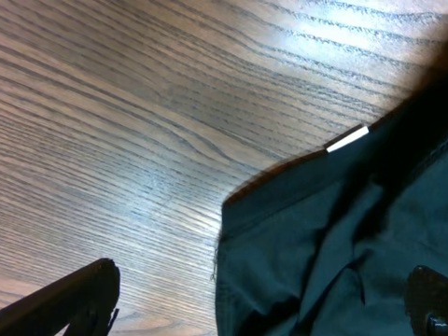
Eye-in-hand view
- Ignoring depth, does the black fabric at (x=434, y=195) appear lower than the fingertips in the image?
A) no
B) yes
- A)
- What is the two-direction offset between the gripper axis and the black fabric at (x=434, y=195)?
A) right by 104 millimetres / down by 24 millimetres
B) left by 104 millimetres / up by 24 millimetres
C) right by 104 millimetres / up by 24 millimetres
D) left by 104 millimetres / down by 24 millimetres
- A)
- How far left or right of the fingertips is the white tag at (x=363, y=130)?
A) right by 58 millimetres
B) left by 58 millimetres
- A)
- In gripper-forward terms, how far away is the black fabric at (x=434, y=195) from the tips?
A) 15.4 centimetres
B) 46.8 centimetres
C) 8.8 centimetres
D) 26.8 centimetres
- C)
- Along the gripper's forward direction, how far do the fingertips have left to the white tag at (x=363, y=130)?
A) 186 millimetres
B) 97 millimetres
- B)
